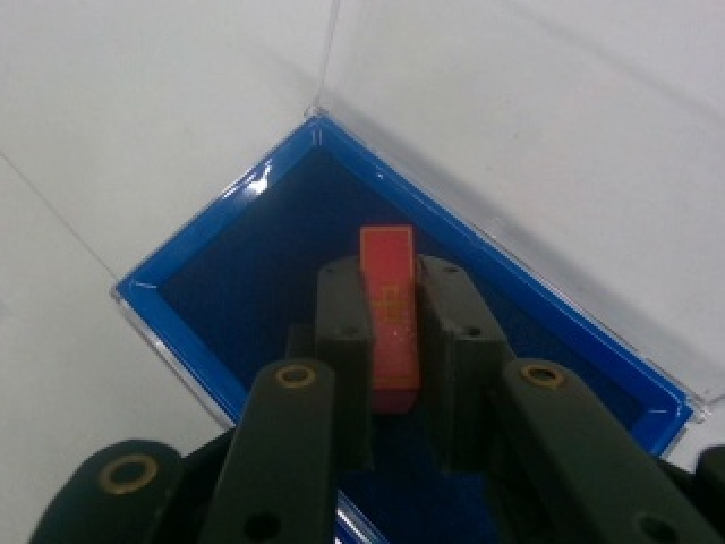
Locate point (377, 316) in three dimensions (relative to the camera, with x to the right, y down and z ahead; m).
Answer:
(0.003, 0.009, 0.095)

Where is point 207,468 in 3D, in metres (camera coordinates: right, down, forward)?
(-0.020, 0.026, 0.064)

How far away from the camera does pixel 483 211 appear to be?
0.527 feet

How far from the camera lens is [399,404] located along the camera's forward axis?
0.099 metres

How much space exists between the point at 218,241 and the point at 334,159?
1.70 inches

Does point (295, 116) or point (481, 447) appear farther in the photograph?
point (295, 116)

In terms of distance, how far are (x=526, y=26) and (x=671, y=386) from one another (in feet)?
0.459

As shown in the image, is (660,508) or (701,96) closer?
(660,508)

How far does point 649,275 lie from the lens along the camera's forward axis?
15.1 centimetres

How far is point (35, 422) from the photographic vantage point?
0.462 ft

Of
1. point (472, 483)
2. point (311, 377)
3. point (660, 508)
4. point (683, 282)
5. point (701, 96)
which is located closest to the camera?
point (660, 508)

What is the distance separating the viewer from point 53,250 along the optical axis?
16.1cm

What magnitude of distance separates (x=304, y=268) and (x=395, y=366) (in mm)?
56

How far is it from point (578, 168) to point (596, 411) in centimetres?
12.1

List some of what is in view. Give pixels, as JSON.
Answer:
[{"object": "blue-lined clear case", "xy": [207, 329]}]

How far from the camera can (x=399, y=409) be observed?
0.338 ft

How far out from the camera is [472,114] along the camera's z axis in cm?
17.5

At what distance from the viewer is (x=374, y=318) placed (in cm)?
9.5
